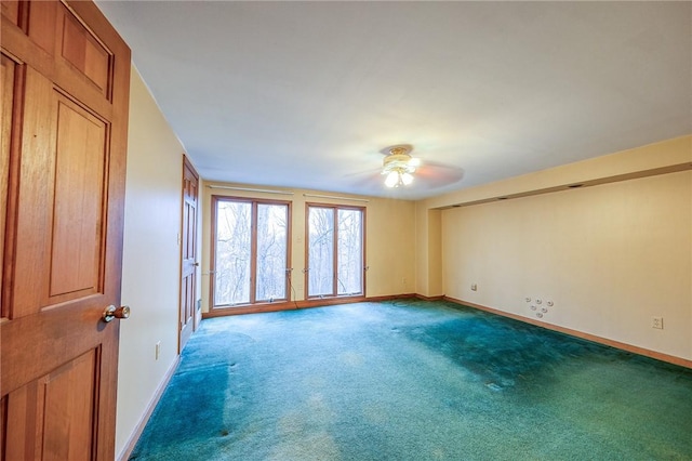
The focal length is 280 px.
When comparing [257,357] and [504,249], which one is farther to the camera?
[504,249]

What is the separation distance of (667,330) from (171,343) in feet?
16.9

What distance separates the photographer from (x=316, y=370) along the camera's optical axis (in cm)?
273

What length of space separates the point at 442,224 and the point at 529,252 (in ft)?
6.67

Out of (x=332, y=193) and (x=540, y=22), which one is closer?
(x=540, y=22)

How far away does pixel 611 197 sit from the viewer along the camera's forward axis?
349 cm

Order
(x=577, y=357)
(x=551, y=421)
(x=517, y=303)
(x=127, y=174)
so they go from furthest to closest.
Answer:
(x=517, y=303)
(x=577, y=357)
(x=551, y=421)
(x=127, y=174)

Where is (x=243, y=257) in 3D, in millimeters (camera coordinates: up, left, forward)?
(-468, 1805, 4891)

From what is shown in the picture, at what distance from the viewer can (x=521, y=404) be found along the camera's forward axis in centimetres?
218

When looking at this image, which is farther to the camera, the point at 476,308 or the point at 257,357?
the point at 476,308

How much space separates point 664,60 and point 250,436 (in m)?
3.31

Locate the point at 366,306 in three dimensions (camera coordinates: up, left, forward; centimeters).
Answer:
(-147, -39, 535)

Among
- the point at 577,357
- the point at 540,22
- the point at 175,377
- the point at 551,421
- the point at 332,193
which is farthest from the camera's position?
the point at 332,193

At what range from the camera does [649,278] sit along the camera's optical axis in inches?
124

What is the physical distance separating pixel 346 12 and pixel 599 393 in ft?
11.1

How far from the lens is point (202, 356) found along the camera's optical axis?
3021 mm

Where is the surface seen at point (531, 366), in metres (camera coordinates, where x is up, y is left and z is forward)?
(-1.39, -1.90, 2.83)

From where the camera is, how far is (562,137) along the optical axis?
8.62 feet

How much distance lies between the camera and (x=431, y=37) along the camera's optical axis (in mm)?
1376

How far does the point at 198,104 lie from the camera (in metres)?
2.08

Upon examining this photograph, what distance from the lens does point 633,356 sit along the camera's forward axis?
311cm

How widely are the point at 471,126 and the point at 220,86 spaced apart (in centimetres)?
199

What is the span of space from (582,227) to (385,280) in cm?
347
